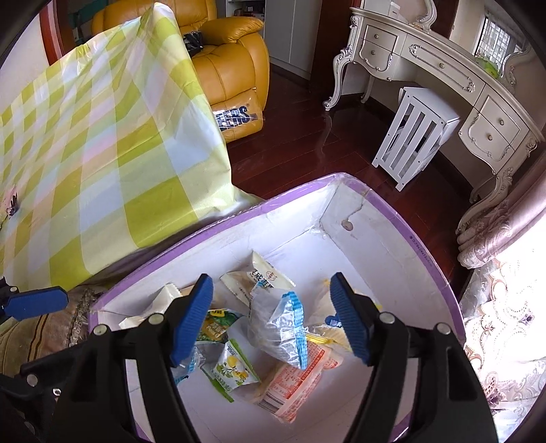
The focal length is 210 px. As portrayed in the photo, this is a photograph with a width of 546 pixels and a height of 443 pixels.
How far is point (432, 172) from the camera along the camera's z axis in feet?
3.537

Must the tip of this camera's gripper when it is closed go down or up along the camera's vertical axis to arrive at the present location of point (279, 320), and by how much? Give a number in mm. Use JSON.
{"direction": "down", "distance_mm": 49}

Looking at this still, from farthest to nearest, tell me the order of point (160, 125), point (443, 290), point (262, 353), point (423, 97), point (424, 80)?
point (424, 80), point (423, 97), point (262, 353), point (160, 125), point (443, 290)

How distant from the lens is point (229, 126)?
875 mm

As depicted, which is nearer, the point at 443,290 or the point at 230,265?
the point at 443,290

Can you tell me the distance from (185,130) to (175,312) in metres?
0.168

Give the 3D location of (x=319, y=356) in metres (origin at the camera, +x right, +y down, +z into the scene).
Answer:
(0.046, 0.130, 0.174)

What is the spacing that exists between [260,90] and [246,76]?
0.126 meters

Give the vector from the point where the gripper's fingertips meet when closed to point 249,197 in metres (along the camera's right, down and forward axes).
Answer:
(-0.023, -0.063, 0.077)

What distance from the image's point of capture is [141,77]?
19.6cm

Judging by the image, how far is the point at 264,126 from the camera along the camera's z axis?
45.19 inches

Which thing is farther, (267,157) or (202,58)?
(267,157)

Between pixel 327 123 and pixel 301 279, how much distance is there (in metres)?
1.234

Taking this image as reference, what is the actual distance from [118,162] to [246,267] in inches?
8.07

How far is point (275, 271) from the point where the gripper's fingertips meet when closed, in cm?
11.0

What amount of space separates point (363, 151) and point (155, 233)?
1.229m

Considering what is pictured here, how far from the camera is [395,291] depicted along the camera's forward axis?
0.730 ft

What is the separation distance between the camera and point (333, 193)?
0.765ft

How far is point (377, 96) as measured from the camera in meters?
1.294

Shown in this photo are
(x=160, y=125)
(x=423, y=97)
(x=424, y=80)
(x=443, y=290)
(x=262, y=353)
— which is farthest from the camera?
(x=424, y=80)

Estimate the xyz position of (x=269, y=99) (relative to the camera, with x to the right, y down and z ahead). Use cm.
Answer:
(-1.8, -89.9, 132.4)

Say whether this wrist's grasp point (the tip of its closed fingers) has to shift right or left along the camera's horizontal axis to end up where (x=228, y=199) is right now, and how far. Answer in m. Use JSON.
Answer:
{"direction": "left", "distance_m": 0.038}

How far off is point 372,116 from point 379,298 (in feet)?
5.163

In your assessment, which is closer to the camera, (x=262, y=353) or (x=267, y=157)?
(x=262, y=353)

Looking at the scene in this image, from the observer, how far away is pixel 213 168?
0.556 ft

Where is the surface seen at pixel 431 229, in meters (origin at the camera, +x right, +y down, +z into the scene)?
(0.833, 0.024, 0.868)

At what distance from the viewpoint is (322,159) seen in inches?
41.00
